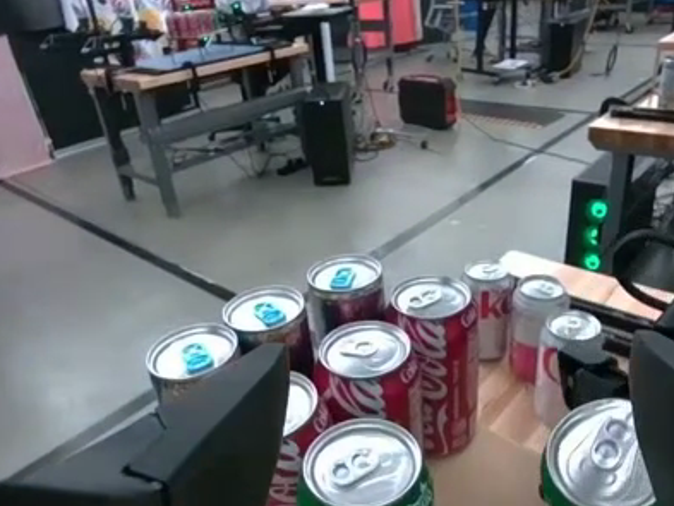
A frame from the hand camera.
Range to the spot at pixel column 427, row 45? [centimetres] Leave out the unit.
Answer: 612.4
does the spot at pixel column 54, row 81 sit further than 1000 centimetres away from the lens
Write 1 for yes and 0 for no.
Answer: 0
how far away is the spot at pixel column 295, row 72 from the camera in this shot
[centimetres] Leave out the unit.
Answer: 403.1
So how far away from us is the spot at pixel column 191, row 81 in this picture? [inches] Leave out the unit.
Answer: 134.4
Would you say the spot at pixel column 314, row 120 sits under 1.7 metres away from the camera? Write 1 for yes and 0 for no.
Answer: 0
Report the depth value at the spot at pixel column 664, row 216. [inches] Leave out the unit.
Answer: 92.0
